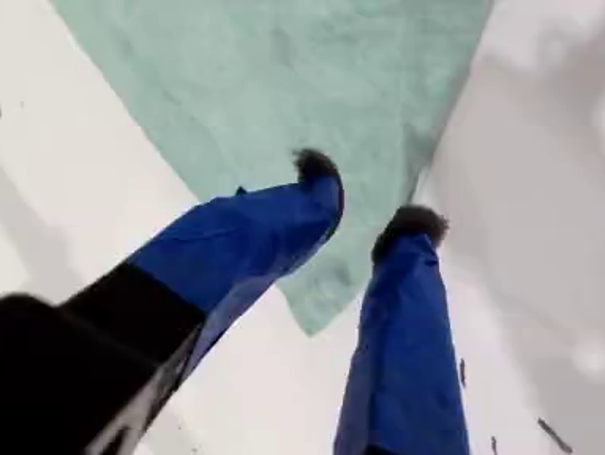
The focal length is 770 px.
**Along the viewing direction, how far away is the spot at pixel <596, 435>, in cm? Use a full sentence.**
The range from the camera to the spot at pixel <596, 435> is 27.0 cm.

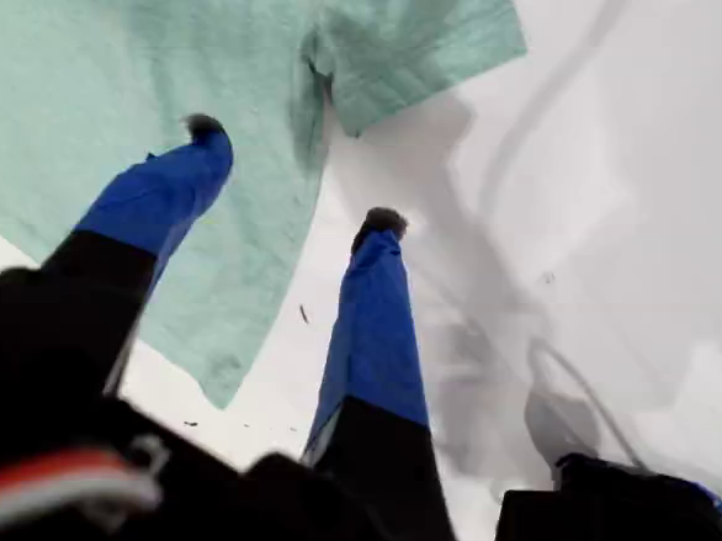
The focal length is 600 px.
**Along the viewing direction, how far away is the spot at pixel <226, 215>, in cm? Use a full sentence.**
The range from the camera to the spot at pixel <226, 215> is 32.9 cm.

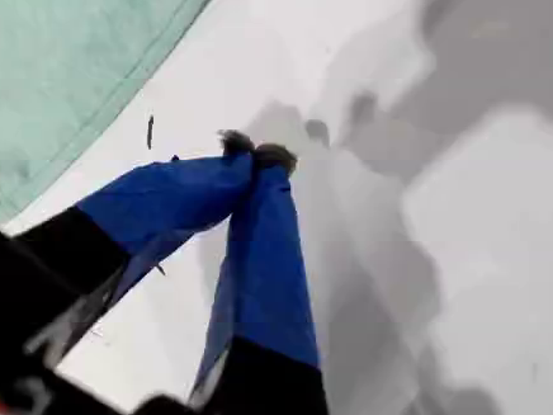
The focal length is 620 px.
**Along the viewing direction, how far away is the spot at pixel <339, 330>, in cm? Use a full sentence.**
The range from the camera to the spot at pixel <339, 330> is 19.0 cm.

